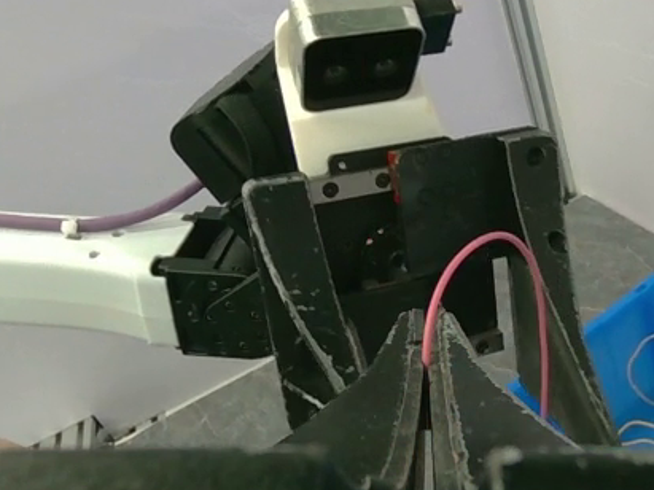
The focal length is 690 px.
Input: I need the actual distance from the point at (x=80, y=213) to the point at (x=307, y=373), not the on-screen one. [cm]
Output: The point at (x=80, y=213) and the point at (x=307, y=373) sit about 66.6 centimeters from each other.
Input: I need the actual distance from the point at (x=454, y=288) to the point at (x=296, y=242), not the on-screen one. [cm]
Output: The point at (x=454, y=288) and the point at (x=296, y=242) sit about 7.5 centimeters from each other.
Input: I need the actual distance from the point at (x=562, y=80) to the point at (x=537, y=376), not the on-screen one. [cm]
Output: The point at (x=562, y=80) and the point at (x=537, y=376) sit about 71.2 centimeters from each other.
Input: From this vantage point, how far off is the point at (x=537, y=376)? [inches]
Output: Measured from the camera, the point at (x=537, y=376) is 9.8 inches away.
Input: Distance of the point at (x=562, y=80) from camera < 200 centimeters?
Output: yes
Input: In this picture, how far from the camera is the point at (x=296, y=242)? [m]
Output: Relative to the camera, the point at (x=296, y=242) sits at a depth of 0.232 meters.
